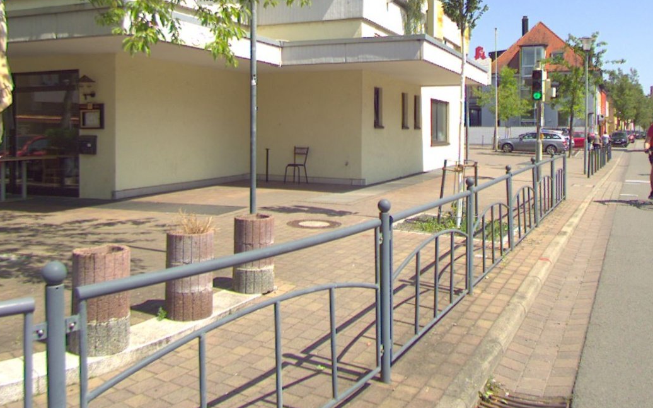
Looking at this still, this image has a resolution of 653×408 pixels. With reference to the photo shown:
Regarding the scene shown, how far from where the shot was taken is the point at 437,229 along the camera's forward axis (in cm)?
857

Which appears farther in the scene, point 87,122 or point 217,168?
point 217,168

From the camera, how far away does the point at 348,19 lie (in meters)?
14.6

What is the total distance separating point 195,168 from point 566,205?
7799mm

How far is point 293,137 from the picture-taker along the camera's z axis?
1550 cm

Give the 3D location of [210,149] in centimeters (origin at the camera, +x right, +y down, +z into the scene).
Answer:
(-270, -121, 1450)

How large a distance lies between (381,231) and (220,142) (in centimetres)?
749

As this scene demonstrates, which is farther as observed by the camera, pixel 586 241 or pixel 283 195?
pixel 283 195

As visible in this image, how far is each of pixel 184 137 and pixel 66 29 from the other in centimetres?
462

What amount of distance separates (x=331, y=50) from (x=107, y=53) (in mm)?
4344

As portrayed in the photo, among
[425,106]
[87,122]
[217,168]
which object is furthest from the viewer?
[425,106]

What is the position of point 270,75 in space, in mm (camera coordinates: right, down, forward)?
(-1412, -3129, 15578)

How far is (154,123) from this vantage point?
41.6ft

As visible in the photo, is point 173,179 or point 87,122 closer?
point 87,122

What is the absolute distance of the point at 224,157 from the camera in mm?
15075

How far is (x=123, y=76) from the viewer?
11787mm

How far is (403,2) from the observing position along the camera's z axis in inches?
681

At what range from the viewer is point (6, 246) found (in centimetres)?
734

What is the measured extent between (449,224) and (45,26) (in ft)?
21.8

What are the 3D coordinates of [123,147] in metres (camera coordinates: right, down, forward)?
(-3.86, -1.04, 11.90)

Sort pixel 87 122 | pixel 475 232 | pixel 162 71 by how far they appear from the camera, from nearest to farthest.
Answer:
pixel 475 232 → pixel 87 122 → pixel 162 71

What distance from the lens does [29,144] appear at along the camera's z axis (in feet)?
48.7

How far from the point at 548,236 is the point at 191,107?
8353mm
